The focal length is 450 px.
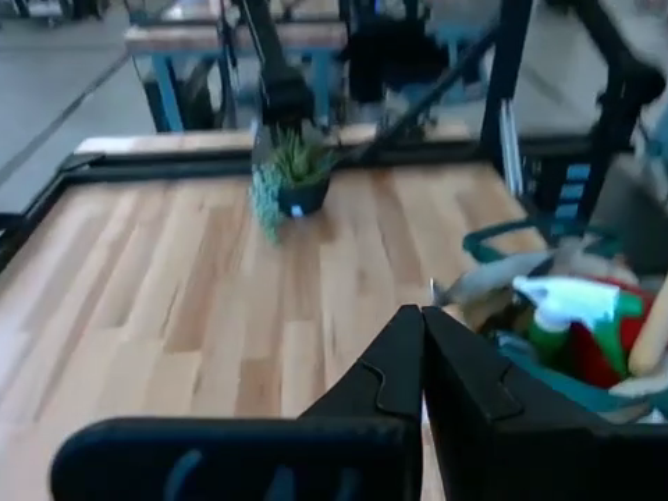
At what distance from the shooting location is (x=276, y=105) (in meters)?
0.697

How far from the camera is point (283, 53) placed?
72.6cm

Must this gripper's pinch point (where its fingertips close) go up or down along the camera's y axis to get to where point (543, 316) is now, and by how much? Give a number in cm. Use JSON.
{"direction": "down", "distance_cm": 3.2}

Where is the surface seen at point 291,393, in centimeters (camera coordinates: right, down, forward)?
(-4.2, 14.5, 46.3)

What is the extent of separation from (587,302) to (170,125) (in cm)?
202.8

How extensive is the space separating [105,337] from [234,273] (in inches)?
6.51

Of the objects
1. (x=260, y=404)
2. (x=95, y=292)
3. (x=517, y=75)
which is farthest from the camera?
(x=517, y=75)

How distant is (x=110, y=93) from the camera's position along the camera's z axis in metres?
4.032

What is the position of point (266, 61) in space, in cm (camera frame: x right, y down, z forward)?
(-10.3, -29.2, 71.3)

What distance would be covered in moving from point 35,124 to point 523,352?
415.1 cm

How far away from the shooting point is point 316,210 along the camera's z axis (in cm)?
72.4

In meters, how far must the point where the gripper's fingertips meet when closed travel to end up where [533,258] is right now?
0.322

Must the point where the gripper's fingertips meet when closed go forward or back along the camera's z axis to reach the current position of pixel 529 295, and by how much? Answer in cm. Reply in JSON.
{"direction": "forward", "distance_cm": 23.9}

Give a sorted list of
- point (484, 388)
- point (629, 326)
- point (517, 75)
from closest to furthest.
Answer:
point (484, 388) < point (629, 326) < point (517, 75)

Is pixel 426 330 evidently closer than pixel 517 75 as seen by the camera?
Yes

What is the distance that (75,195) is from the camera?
79.6cm

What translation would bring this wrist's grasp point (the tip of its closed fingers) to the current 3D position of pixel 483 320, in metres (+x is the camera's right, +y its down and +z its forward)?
(0.112, 0.042, 0.281)

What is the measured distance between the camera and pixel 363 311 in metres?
0.548

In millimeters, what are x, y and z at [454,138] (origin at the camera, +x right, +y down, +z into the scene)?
(242, -224, 884)

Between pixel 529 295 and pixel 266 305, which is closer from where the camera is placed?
pixel 529 295

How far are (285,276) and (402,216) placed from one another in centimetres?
21.7

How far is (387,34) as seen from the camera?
2118 mm

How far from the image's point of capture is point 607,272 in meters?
0.370

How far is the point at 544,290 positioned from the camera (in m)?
0.338

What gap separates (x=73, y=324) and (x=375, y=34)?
1.987 m

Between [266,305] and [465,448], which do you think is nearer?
[465,448]

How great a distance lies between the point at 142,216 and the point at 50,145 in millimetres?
3119
